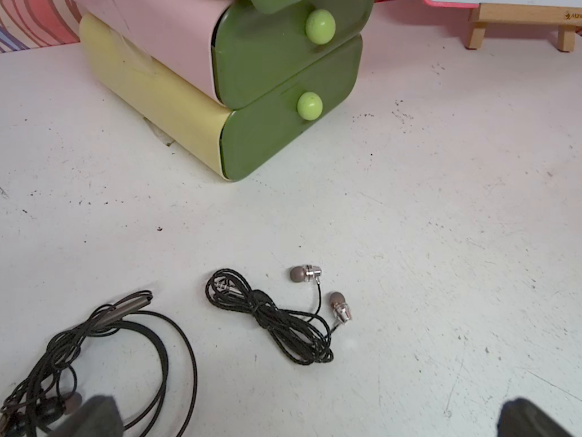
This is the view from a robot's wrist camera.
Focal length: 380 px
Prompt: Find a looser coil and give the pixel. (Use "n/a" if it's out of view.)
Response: [102, 376]

